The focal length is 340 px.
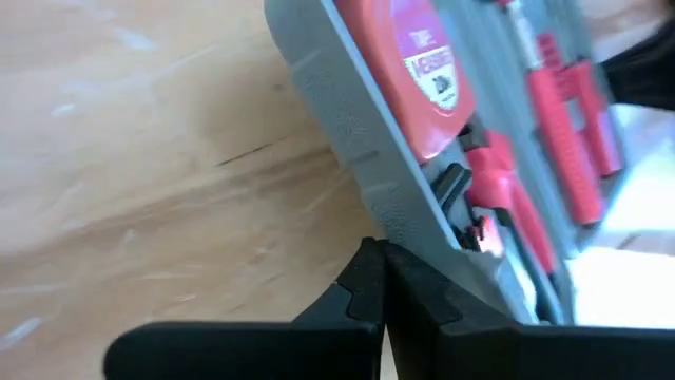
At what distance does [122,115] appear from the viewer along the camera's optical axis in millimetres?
117

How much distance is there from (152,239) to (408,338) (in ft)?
0.311

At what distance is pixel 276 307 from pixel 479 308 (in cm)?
10.0

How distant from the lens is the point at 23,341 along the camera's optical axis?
100 mm

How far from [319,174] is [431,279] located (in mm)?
93

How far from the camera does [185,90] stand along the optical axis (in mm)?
128

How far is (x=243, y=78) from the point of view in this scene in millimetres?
140

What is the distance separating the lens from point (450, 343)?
0.161 ft

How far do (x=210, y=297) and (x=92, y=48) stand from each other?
9.6 cm

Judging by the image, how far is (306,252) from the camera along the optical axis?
15.2cm

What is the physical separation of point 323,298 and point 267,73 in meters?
0.111

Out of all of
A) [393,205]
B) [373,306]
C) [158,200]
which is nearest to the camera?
[373,306]

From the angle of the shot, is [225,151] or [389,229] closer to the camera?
[389,229]

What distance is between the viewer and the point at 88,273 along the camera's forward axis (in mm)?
109

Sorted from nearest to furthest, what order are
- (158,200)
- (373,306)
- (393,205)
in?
(373,306) → (393,205) → (158,200)

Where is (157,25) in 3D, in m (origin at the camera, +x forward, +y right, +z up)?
(0.124, -0.067, 0.061)

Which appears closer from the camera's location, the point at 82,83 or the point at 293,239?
the point at 82,83

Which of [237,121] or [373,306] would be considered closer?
[373,306]

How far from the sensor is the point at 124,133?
0.117 meters

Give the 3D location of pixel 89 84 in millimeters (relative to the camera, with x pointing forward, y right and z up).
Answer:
(112, -83, 36)

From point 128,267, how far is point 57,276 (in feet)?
0.062

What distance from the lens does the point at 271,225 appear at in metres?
0.144

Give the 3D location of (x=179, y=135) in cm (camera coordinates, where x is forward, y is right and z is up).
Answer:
(12.6, -6.0, 2.1)
